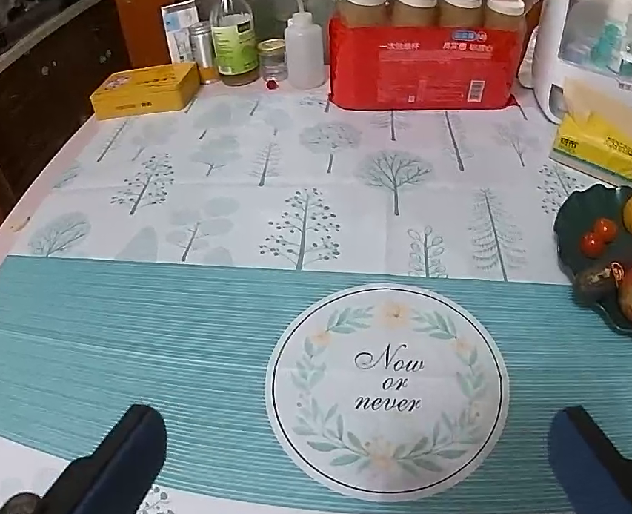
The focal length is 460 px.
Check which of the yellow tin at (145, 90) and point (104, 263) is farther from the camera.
yellow tin at (145, 90)
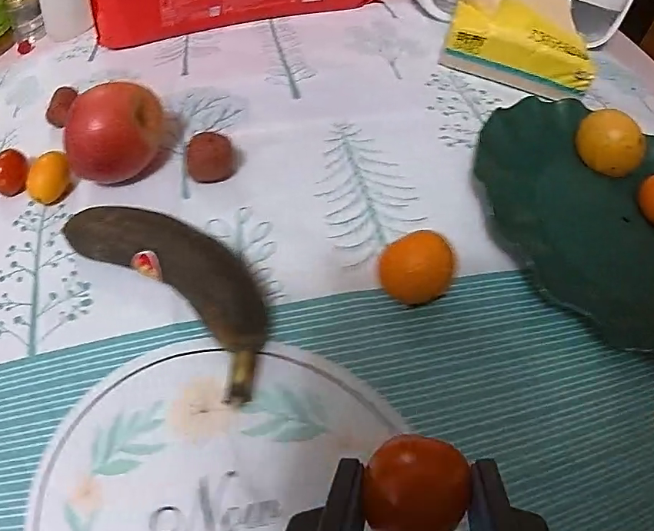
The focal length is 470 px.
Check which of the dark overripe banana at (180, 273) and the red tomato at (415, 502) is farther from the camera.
dark overripe banana
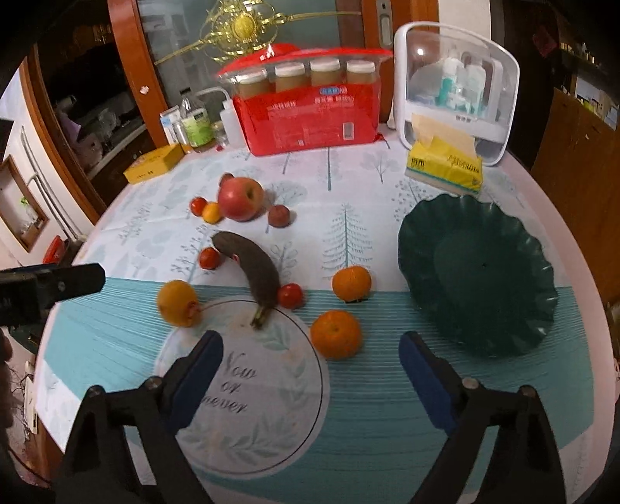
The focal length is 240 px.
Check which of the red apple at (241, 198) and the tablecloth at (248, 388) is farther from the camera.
red apple
